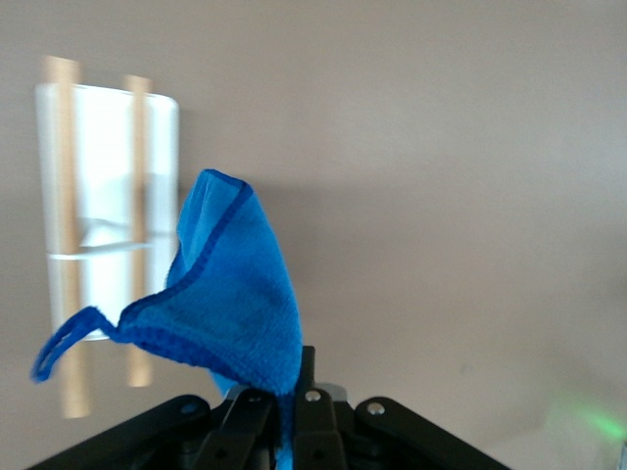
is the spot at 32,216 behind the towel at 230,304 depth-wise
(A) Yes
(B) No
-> (A)
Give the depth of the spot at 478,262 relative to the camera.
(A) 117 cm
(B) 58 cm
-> (B)
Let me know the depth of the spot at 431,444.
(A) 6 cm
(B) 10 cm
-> (B)
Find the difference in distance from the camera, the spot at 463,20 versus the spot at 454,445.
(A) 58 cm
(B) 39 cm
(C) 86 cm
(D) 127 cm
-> (B)
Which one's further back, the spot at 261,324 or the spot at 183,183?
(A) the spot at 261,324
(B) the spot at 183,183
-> (B)
